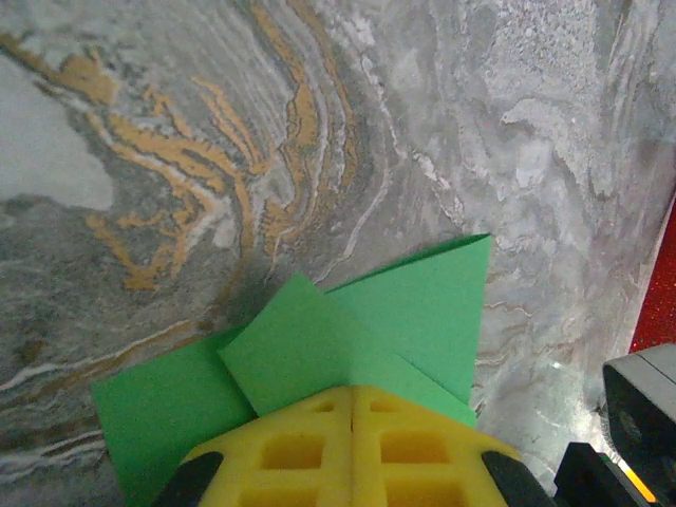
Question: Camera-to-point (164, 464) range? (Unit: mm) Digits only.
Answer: 65

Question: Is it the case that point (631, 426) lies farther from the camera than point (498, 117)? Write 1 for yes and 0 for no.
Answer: 1

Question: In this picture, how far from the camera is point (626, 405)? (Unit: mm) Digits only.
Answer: 130

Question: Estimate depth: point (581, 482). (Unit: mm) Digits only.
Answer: 166

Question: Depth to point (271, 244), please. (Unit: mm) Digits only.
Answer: 70

